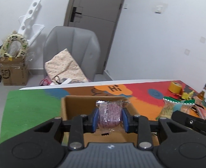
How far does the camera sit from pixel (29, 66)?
Roughly 161.5 cm.

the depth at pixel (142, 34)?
Roughly 136.1 cm.

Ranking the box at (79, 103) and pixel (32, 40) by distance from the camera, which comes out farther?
Pixel (32, 40).

